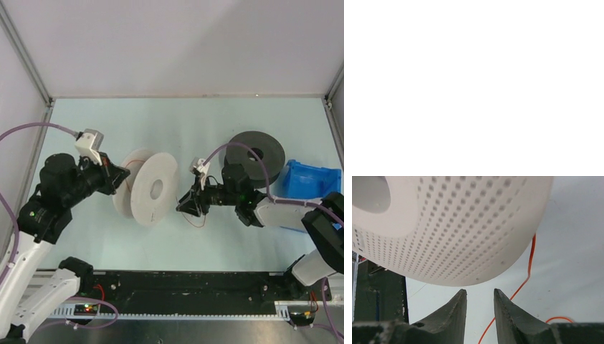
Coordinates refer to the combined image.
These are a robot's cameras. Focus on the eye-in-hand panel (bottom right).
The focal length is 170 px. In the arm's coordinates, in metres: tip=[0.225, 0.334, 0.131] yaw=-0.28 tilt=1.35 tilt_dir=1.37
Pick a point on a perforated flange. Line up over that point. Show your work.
Perforated flange: at (450, 228)
Going straight down, the gripper lands at: (480, 292)
Offset right in the picture ≈ 0.008 m, after correcting for the viewing angle (in raw pixels, the point is left of the landing spot)
Offset up in the picture ≈ 0.011 m
Picture right, in the arm's axes = (cos(yaw), sin(yaw)) = (cos(-0.28), sin(-0.28)) = (0.961, -0.276)
Picture up, in the arm's axes = (-sin(yaw), cos(yaw)) = (0.276, 0.961)
Move = offset right · picture right + offset up · picture up = 0.008 · (0.961, -0.276) + 0.011 · (0.276, 0.961) = (0.011, 0.008) m
Target = tip + move = (0.225, 0.334) + (0.011, 0.008) = (0.236, 0.342) m
Length of the move = √(0.011² + 0.008²) = 0.014 m
Lined up before moving (within 0.02 m)? 0.014 < 0.02, so yes
